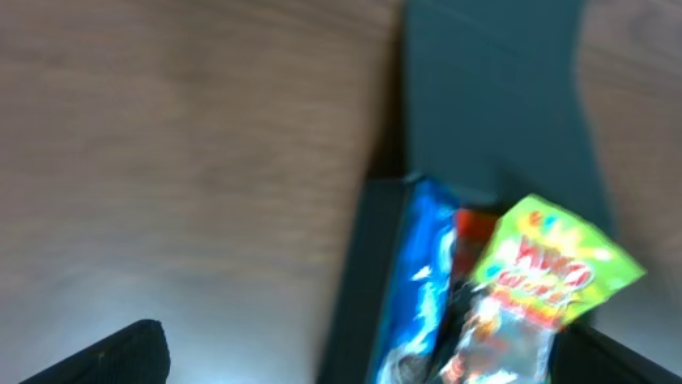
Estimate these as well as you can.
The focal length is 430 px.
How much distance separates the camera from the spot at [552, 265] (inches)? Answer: 12.6 in
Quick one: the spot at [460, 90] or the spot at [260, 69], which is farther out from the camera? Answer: The spot at [460, 90]
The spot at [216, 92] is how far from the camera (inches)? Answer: 12.3 in
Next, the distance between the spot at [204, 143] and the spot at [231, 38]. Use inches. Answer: 3.1 in
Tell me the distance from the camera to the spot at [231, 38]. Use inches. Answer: 12.4 in
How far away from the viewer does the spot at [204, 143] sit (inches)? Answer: 12.2 in
